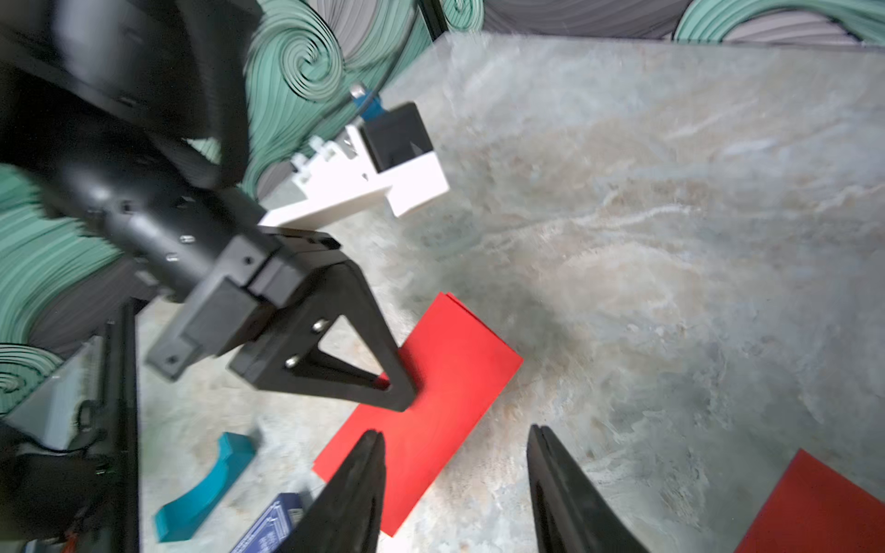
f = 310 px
Only counting the approach direction, the red paper at [459, 361] is forward of the fingertip plane by 0.066 metres.
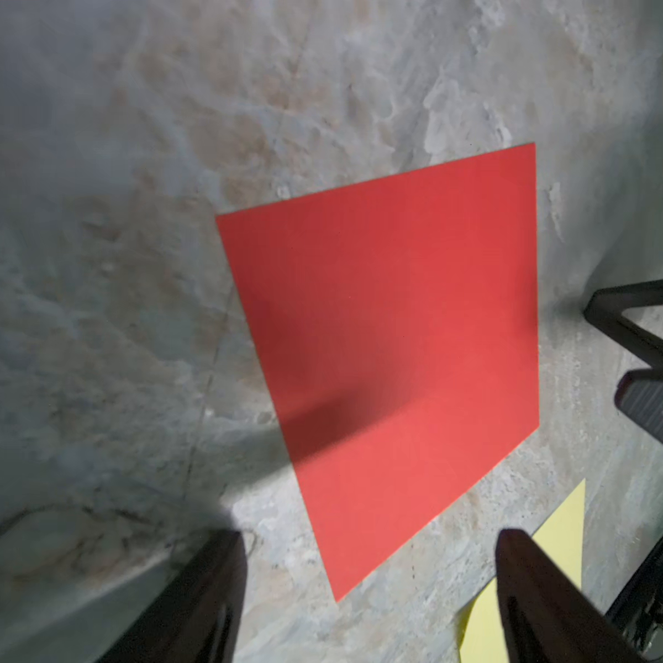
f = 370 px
Only counting the approach direction, the red paper sheet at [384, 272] is forward of the fingertip plane by 0.044 metres.
